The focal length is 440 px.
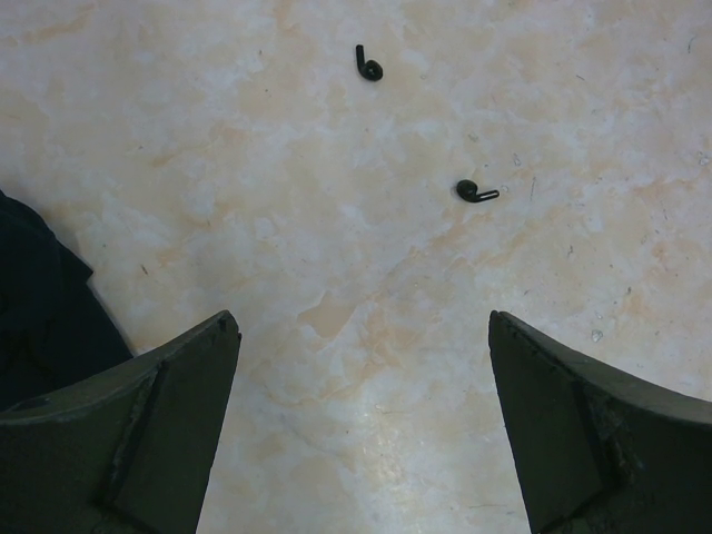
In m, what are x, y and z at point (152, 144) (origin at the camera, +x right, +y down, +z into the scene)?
(-0.155, -0.092, 0.321)

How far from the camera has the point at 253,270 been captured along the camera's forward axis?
0.314m

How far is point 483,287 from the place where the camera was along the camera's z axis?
1.056 feet

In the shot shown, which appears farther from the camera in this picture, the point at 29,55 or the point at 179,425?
the point at 29,55

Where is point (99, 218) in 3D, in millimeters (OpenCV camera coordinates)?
(-190, -36, 312)

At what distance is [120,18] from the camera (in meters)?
0.333

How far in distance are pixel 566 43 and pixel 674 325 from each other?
239 millimetres

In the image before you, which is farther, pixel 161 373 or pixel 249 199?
pixel 249 199

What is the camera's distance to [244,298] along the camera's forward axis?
1.020 ft

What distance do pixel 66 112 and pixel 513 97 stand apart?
0.342 metres

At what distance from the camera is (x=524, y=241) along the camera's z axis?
1.076 feet

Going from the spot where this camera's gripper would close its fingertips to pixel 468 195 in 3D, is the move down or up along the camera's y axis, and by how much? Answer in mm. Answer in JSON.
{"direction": "up", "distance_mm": 73}

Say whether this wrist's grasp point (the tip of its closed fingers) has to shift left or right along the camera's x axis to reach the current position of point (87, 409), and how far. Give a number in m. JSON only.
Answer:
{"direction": "left", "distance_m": 0.046}

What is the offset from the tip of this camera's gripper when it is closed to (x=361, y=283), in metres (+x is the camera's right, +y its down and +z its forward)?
(-0.001, -0.008, 0.168)

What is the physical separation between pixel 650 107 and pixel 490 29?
144 millimetres

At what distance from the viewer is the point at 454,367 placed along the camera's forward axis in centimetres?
31.3

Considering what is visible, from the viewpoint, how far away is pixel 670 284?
1.084 ft

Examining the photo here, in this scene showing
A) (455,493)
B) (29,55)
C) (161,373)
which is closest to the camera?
(161,373)

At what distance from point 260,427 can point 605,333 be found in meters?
0.261

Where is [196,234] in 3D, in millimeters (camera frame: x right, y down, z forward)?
(-120, -24, 315)

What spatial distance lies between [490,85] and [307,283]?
8.35 inches

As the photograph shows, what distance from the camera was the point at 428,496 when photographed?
0.301m

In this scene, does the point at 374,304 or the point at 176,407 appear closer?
the point at 176,407

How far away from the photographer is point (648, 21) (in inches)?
14.11

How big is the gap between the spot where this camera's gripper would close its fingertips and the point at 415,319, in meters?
0.172

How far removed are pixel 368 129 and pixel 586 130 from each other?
174 millimetres

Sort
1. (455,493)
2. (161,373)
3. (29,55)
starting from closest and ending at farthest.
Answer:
(161,373), (455,493), (29,55)
